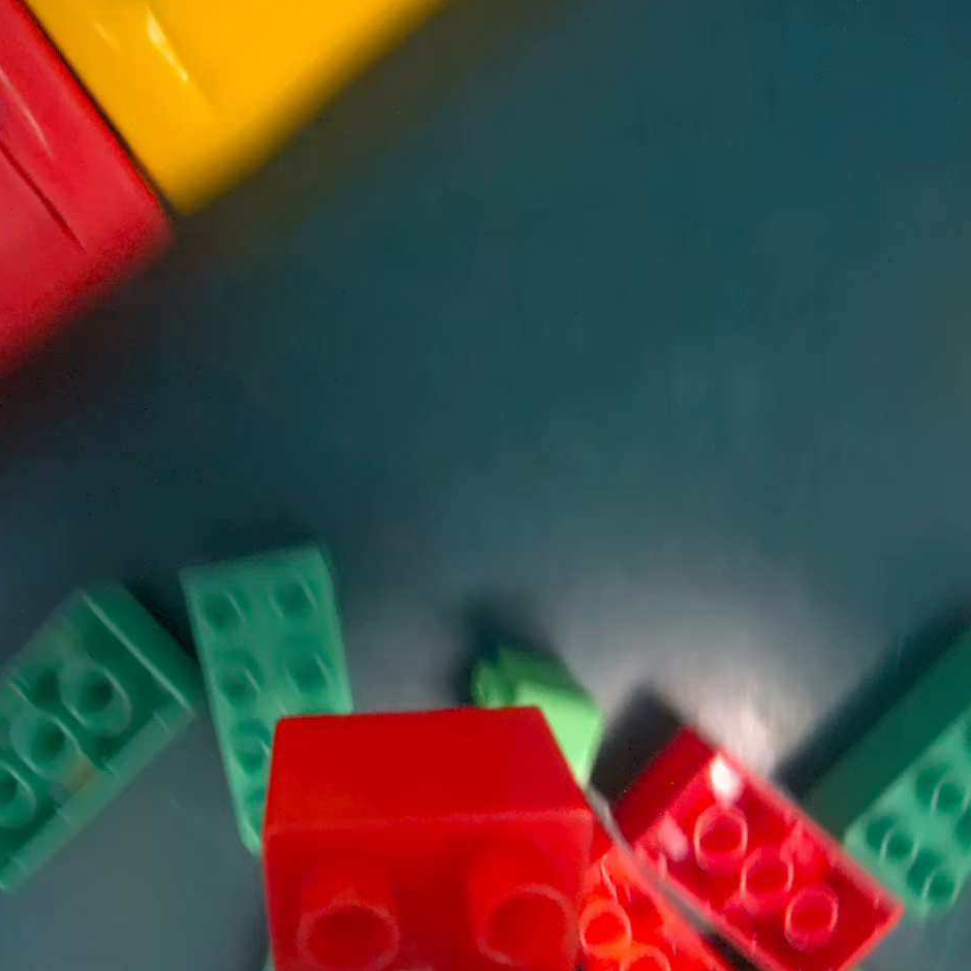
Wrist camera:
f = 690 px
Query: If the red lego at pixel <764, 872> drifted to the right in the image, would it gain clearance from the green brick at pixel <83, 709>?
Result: yes
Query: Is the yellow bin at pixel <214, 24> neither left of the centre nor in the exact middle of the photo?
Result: no
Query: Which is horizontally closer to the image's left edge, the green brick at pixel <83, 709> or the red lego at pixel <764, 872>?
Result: the green brick
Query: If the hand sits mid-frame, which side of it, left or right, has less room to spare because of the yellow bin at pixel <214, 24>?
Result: left
